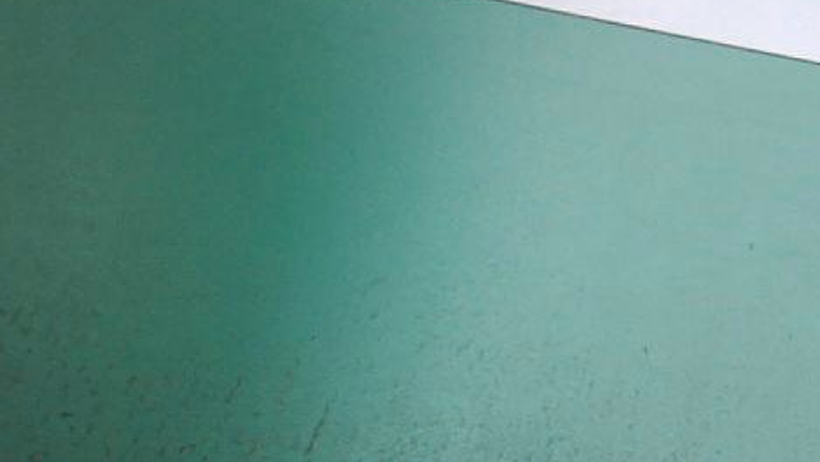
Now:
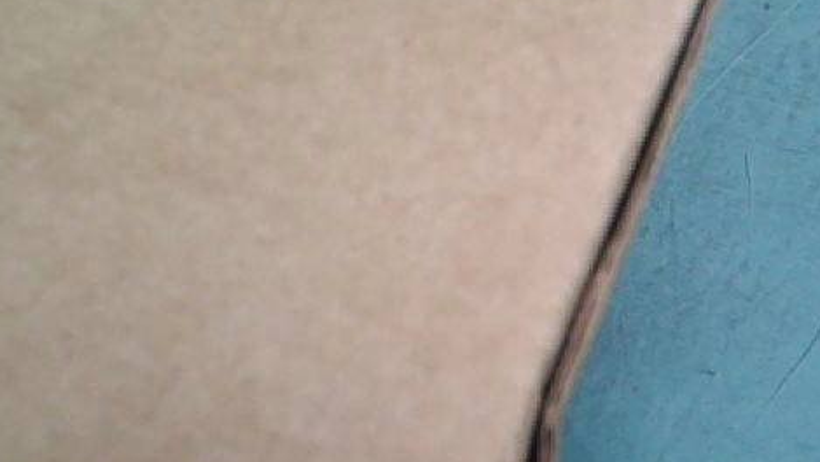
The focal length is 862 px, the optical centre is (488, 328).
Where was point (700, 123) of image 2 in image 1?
out of view
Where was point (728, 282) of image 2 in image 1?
out of view
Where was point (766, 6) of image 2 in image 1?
out of view
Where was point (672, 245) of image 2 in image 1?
out of view
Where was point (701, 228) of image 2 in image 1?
out of view
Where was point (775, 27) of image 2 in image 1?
out of view
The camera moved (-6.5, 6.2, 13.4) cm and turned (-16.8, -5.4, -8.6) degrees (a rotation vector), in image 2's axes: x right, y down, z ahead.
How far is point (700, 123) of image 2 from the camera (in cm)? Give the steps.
In image 1: out of view, so can't triangulate
Depth ≈ 28.0 cm
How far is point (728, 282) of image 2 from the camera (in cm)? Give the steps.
In image 1: out of view, so can't triangulate
Depth ≈ 27.3 cm
